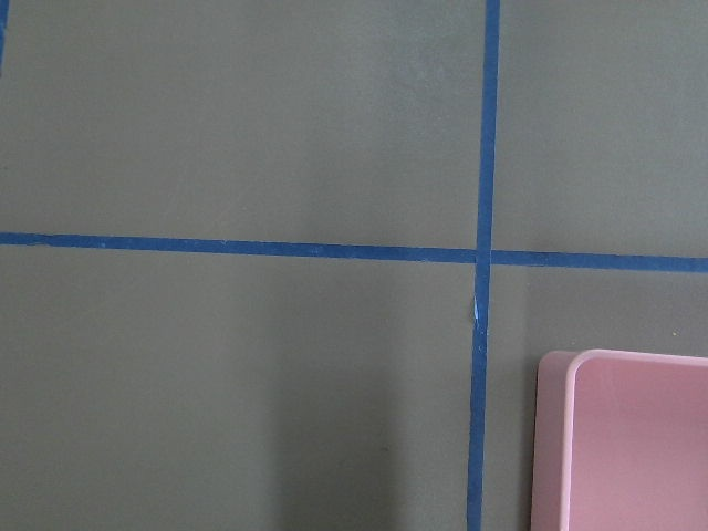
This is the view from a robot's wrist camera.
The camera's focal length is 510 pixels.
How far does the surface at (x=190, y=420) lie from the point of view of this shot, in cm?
38.0

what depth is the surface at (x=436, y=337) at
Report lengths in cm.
36.2

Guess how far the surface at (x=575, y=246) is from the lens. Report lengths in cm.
35.5

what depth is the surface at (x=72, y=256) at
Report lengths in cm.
40.1

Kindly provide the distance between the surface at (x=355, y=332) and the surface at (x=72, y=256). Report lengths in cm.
23.1

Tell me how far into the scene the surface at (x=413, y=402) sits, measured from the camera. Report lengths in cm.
36.1

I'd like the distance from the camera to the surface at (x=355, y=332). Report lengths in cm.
36.9

